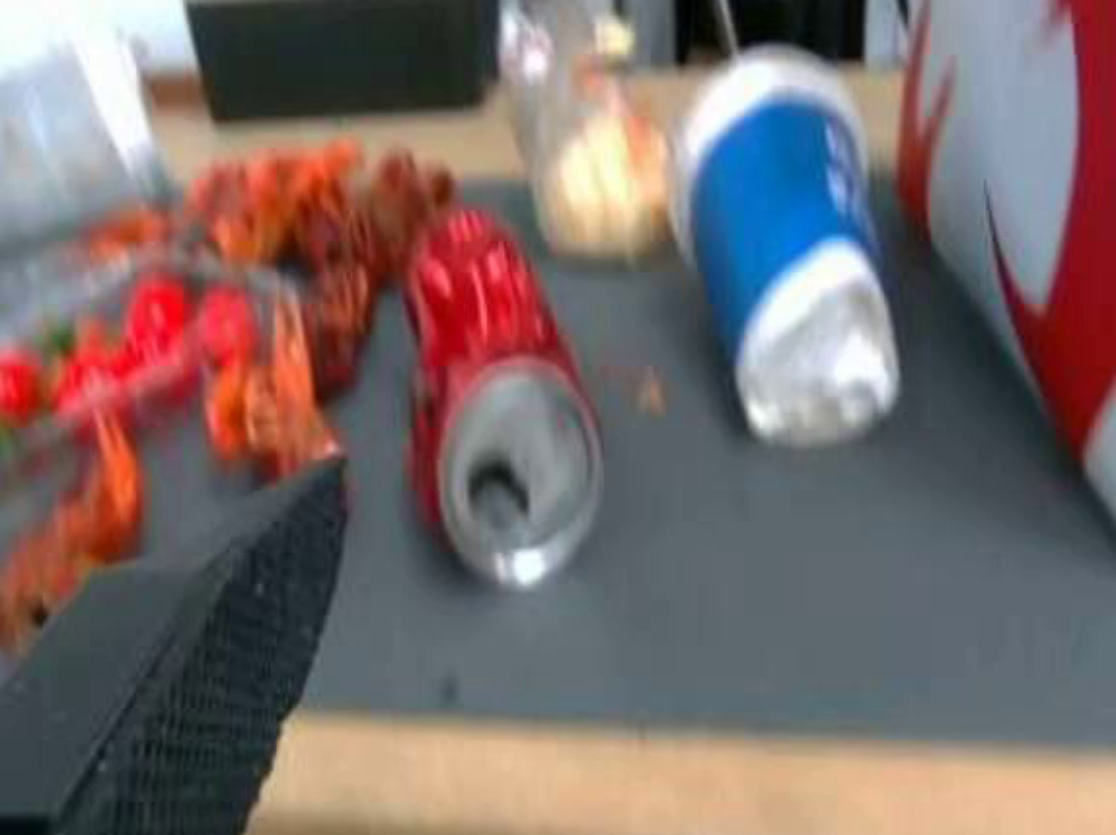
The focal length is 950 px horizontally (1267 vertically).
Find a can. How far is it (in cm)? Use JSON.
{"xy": [505, 427], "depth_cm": 29.9}
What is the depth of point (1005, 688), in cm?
26.0
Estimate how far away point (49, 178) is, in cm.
56.8
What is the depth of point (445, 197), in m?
0.562
